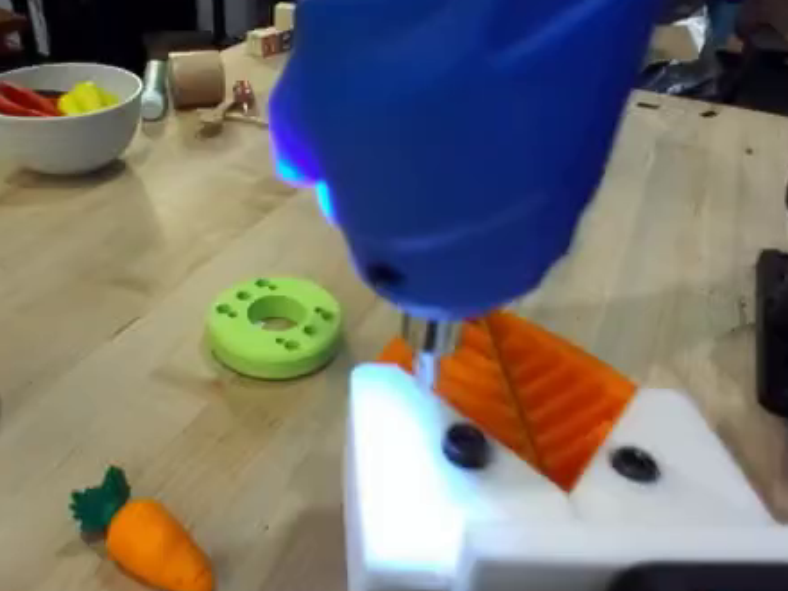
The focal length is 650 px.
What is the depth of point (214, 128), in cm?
71.9
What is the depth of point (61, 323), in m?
0.44
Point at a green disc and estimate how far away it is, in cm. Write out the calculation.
Pixel: (273, 316)
Endpoints: (206, 328), (341, 328)
Span in the image = 341 - 206 = 135 px
Actual span ≈ 8.5 cm
Distance from the camera = focal length * actual span / span in the image = 650 * 8.5 / 135 = 40.9 cm
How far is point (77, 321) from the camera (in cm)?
44.2
